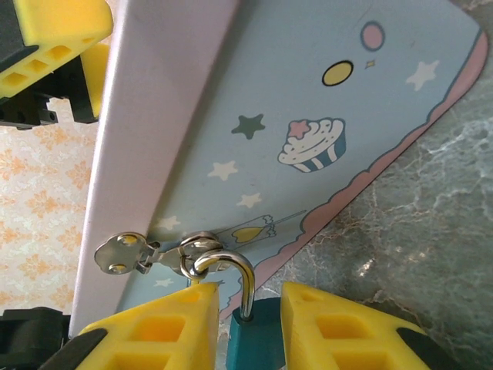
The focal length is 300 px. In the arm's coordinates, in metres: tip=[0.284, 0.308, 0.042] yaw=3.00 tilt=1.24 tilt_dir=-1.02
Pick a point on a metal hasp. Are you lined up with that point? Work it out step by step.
Metal hasp: at (128, 254)
Where the gripper would land if lowered straight down: (250, 295)
Error right in the picture ≈ -0.005 m
Error up in the picture ≈ 0.010 m
Picture right, in the arm's axes = (cos(yaw), sin(yaw)) = (cos(3.00), sin(3.00)) = (-0.990, 0.141)
Picture up, in the arm's axes = (-sin(yaw), cos(yaw)) = (-0.141, -0.990)
Move = error right × picture right + error up × picture up = -0.005 × (-0.990, 0.141) + 0.010 × (-0.141, -0.990) = (0.004, -0.011) m
Target = tip + move = (0.284, 0.308) + (0.004, -0.011) = (0.288, 0.297) m
Length of the move = √(0.004² + (-0.011)²) = 0.012 m
Lined up (within 0.02 m)? 0.012 < 0.02, so yes
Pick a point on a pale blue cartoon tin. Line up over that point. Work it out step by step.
Pale blue cartoon tin: at (309, 92)
Where the gripper would land if lowered straight down: (250, 295)
Error right in the picture ≈ 0.050 m
Error up in the picture ≈ 0.037 m
Picture right, in the arm's axes = (cos(yaw), sin(yaw)) = (cos(3.00), sin(3.00)) = (-0.990, 0.141)
Picture up, in the arm's axes = (-sin(yaw), cos(yaw)) = (-0.141, -0.990)
Move = error right × picture right + error up × picture up = 0.050 × (-0.990, 0.141) + 0.037 × (-0.141, -0.990) = (-0.055, -0.030) m
Target = tip + move = (0.284, 0.308) + (-0.055, -0.030) = (0.229, 0.278) m
Length of the move = √((-0.055)² + (-0.030)²) = 0.063 m
Lined up to begin with (within 0.02 m)? 0.063 ≥ 0.02, so no
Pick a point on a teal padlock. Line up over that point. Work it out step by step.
Teal padlock: at (255, 343)
Where the gripper would land if lowered straight down: (250, 295)
Error right in the picture ≈ -0.011 m
Error up in the picture ≈ -0.015 m
Picture right, in the arm's axes = (cos(yaw), sin(yaw)) = (cos(3.00), sin(3.00)) = (-0.990, 0.141)
Picture up, in the arm's axes = (-sin(yaw), cos(yaw)) = (-0.141, -0.990)
Move = error right × picture right + error up × picture up = -0.011 × (-0.990, 0.141) + (-0.015) × (-0.141, -0.990) = (0.013, 0.013) m
Target = tip + move = (0.284, 0.308) + (0.013, 0.013) = (0.297, 0.321) m
Length of the move = √(0.013² + 0.013²) = 0.018 m
Lined up to begin with (within 0.02 m)? 0.018 < 0.02, so yes
